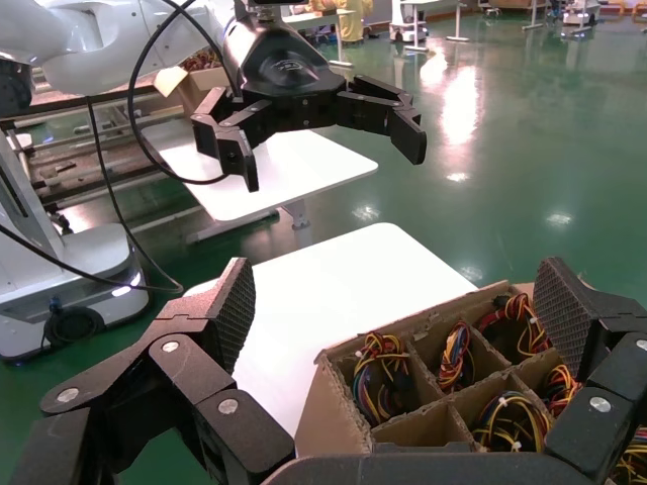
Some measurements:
[request] From where the camera stands, is the surface at <414, 229> or the white tabletop at <338, 282> closer? Answer in a sentence.
[reply] The white tabletop at <338, 282> is closer.
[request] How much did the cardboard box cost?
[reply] Can't tell from the photo.
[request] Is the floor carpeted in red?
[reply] No, the floor is smooth, shiny and green.
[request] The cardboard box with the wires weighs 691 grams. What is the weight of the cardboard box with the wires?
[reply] It weighs 691 grams.
[request] The surface at <328, 301>: less than 0.43 m from camera?
[reply] Nope.
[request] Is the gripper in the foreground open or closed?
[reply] It is open, with its two fingers wide apart.
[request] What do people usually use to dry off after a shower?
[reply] A towel.
[request] Using depth, how far is the white tabletop at <338, 282> from the surface at <53, 275> in metres? Tell me briefly.
[reply] ~1.21 m
